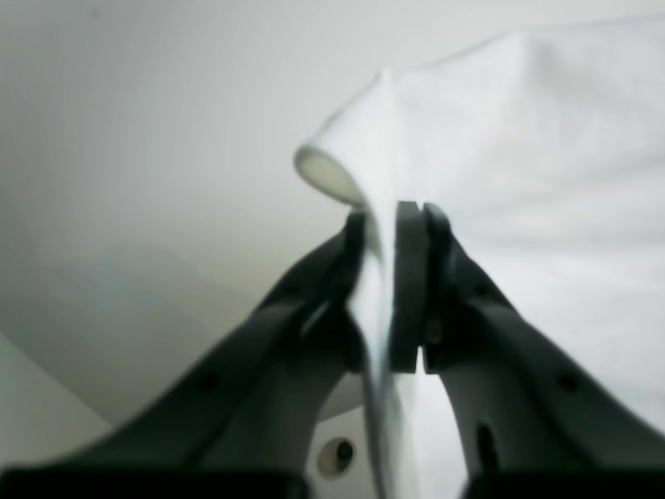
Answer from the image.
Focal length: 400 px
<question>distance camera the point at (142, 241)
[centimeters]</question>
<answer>63.4 cm</answer>
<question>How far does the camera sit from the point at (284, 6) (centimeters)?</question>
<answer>48.1 cm</answer>
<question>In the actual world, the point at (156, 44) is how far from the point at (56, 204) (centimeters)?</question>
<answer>26.9 cm</answer>
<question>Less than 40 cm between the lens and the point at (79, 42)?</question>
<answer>no</answer>
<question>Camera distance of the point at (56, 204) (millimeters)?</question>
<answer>607 mm</answer>
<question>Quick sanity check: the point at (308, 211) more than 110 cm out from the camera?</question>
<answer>no</answer>
